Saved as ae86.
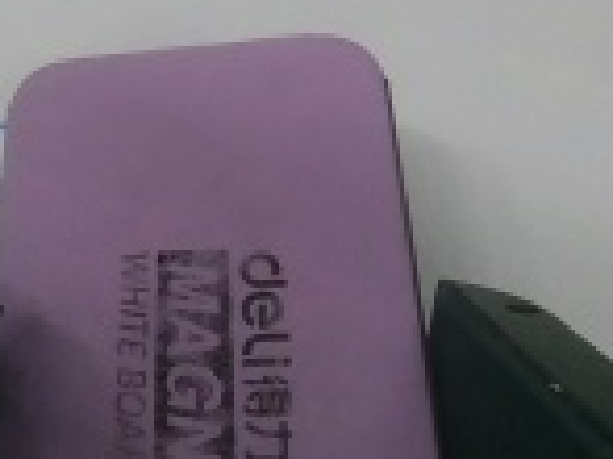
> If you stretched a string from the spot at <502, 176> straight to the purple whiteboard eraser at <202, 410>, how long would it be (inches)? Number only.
3.1
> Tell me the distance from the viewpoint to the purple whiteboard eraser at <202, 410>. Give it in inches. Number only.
3.3
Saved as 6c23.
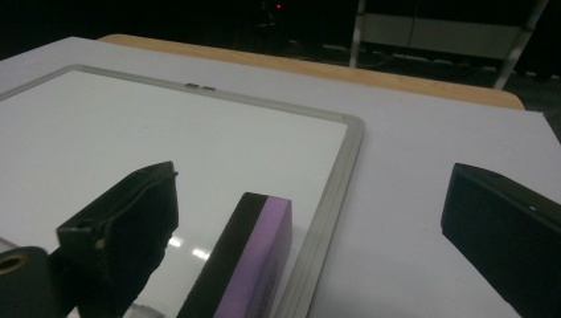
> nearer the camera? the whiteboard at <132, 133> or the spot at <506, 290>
spot at <506, 290>
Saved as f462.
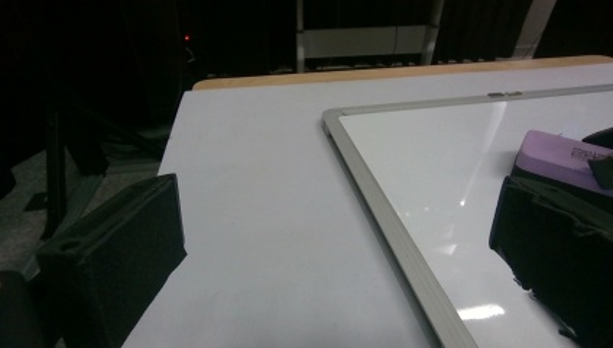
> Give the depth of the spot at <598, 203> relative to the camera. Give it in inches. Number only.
8.9
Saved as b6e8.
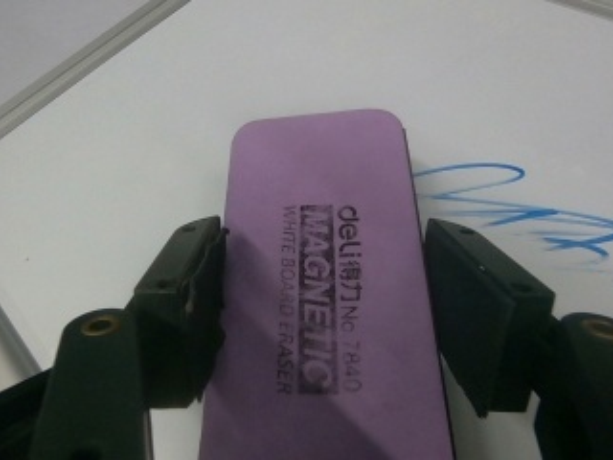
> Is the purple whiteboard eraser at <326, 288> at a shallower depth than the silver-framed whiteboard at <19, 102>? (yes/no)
Yes.
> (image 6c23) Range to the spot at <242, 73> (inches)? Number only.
16.7
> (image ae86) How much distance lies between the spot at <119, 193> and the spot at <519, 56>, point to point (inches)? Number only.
3.4
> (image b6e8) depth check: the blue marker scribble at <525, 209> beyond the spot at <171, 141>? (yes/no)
No.
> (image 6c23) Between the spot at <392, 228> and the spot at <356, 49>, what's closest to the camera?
spot at <392, 228>
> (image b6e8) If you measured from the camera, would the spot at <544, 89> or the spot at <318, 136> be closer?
spot at <318, 136>
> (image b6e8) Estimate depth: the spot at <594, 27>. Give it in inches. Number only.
6.5
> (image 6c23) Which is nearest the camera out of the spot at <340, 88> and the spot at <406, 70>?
spot at <340, 88>
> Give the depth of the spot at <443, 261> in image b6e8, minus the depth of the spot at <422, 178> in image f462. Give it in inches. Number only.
-7.1
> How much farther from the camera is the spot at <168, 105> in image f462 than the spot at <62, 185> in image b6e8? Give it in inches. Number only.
52.6
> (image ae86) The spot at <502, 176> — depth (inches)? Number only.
5.8
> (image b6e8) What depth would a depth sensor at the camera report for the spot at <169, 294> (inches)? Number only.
2.6
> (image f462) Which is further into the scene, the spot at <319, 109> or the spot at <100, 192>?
spot at <100, 192>
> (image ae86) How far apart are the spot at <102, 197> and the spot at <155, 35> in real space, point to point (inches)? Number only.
2.9
